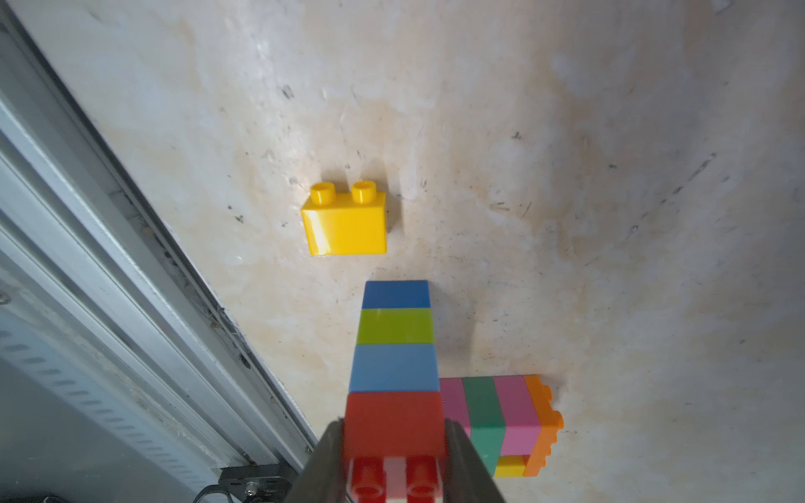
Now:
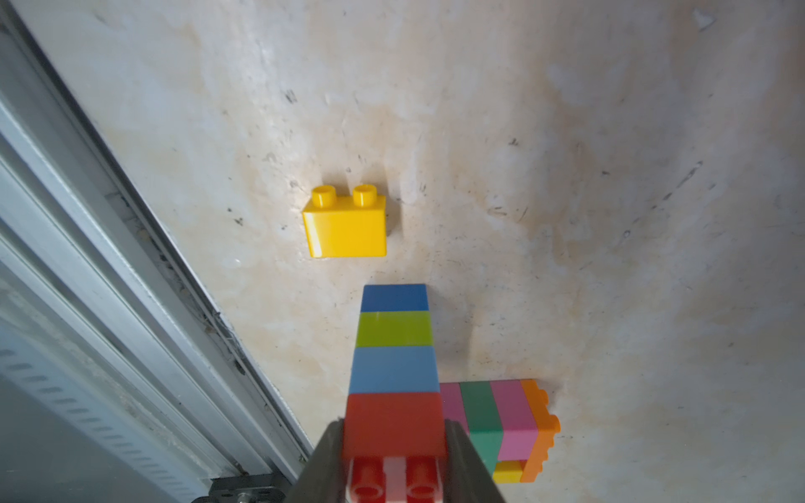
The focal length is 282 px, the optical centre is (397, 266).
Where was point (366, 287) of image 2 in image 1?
[368, 283]
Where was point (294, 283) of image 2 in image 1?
[296, 279]
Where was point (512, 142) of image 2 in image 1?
[515, 136]
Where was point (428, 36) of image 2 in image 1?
[427, 26]
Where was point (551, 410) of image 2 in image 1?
[555, 406]
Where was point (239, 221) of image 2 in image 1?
[240, 219]
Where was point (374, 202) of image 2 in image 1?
[373, 198]
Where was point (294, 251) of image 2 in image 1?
[295, 248]
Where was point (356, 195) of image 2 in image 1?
[355, 192]
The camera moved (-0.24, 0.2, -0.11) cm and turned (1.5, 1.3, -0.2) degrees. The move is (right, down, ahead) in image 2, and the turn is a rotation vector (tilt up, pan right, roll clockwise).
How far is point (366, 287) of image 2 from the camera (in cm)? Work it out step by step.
Match in image 1: (368, 283)
Lens distortion: small
Corrected for the turn = (368, 283) rotated by (-1.5, -1.3, 0.2) degrees = (361, 290)
Disparity in x = 361 - 366 = -5 px, too small to triangulate
Depth by eye ≈ 13.9 cm
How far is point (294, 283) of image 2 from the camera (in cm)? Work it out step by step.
Match in image 1: (296, 279)
Lens distortion: small
Corrected for the turn = (296, 279) rotated by (-1.5, -1.3, 0.2) degrees = (288, 286)
Disparity in x = 288 - 294 = -6 px, too small to triangulate
Depth by eye ≈ 14.2 cm
